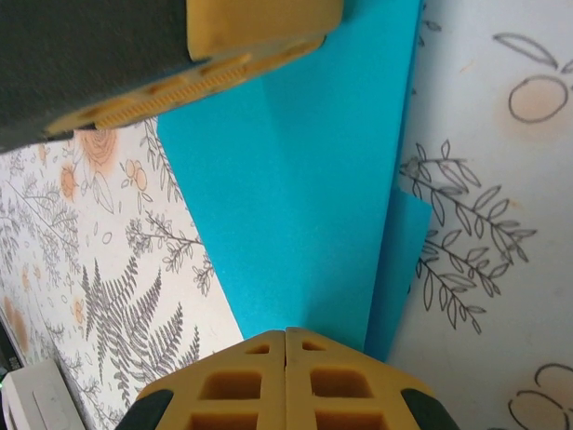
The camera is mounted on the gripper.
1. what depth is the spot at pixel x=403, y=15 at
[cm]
I'd say 7.5 cm.
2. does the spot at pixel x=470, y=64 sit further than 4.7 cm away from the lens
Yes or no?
yes
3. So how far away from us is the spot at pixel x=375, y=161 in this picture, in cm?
Roughly 8.4 cm.
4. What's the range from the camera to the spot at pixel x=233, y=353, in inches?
Depth: 3.1 in.
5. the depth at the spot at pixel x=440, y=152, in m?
Depth: 0.076 m.
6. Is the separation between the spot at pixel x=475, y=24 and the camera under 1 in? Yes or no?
no
